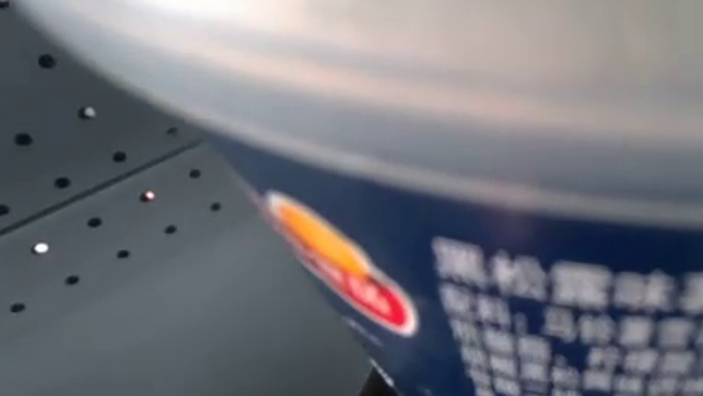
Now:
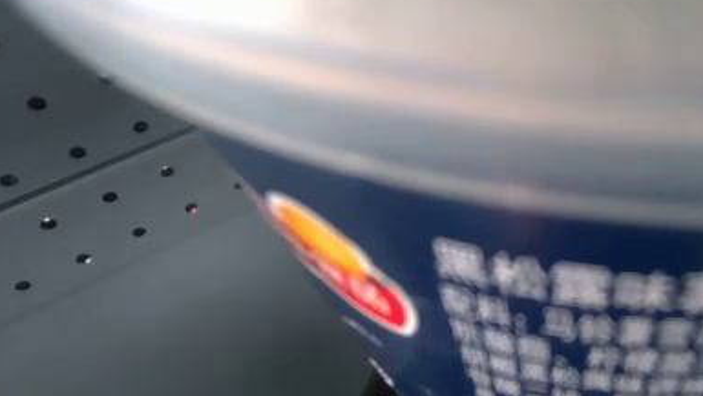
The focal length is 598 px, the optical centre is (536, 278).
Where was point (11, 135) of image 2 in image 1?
[0, 170]
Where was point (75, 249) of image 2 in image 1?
[64, 271]
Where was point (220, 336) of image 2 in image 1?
[198, 348]
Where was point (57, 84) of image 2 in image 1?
[42, 118]
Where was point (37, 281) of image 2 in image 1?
[31, 303]
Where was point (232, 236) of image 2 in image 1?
[212, 255]
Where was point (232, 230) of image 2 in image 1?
[212, 249]
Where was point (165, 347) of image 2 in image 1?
[147, 360]
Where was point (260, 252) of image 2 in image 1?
[237, 269]
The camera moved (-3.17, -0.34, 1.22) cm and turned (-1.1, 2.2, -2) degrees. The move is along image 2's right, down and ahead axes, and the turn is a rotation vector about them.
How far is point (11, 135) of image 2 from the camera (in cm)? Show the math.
Same point in image 1: (0, 170)
Lens distortion: too large to triangulate
Depth ≈ 21.8 cm
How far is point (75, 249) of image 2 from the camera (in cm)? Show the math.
Same point in image 1: (64, 271)
Lens distortion: too large to triangulate
Depth ≈ 25.4 cm
